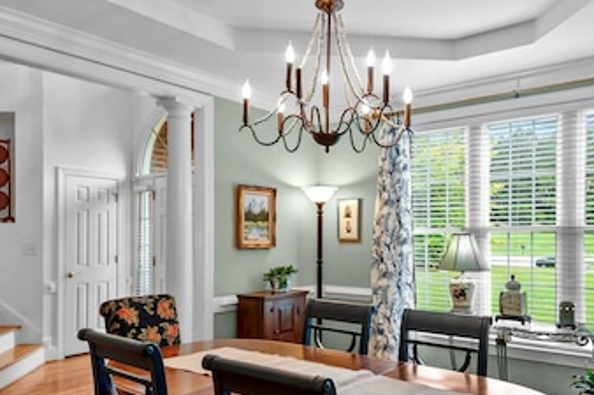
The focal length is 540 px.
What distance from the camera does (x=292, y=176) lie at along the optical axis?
5183 millimetres

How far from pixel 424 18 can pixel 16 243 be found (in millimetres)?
4907

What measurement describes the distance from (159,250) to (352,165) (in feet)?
8.84

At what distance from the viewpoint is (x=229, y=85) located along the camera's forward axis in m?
4.48

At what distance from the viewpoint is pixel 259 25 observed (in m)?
3.63

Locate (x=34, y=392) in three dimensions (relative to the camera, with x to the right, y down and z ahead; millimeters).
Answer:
(-2254, 1694, 4672)

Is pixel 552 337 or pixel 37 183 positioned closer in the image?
pixel 552 337

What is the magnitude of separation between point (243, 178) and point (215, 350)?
2.15m

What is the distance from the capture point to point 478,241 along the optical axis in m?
4.22

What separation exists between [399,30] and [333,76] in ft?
2.41

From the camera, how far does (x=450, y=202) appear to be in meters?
4.43

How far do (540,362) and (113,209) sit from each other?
16.4ft

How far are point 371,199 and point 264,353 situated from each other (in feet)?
8.12

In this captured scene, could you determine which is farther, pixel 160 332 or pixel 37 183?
pixel 37 183

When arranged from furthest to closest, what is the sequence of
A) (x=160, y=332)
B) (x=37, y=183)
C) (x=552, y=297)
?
(x=37, y=183), (x=552, y=297), (x=160, y=332)

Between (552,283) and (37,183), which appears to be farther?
(37,183)

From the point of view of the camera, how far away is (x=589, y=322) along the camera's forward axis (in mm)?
3659

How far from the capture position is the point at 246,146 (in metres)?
4.76

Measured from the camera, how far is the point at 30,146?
6054 millimetres

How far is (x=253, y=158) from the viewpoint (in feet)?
15.9

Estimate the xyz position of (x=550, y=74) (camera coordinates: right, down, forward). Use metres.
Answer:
(1.83, -0.88, 3.84)

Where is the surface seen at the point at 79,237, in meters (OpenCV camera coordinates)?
(-2.43, 0.48, 6.22)

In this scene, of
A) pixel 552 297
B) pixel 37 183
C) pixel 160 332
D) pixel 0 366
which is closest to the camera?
pixel 160 332
